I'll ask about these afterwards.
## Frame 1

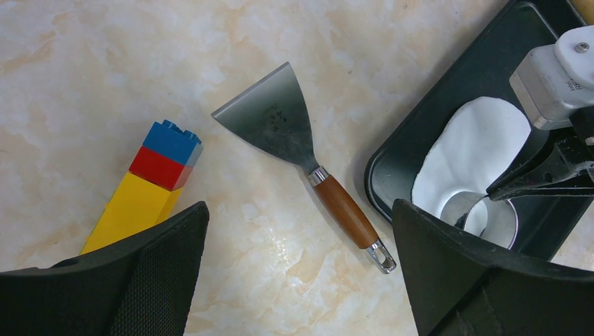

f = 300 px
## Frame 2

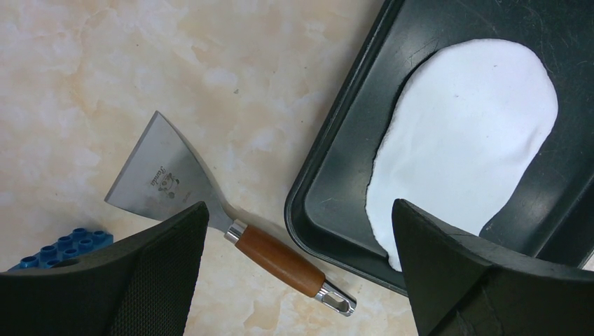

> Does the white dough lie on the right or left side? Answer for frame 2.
right
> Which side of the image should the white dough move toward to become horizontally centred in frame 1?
left
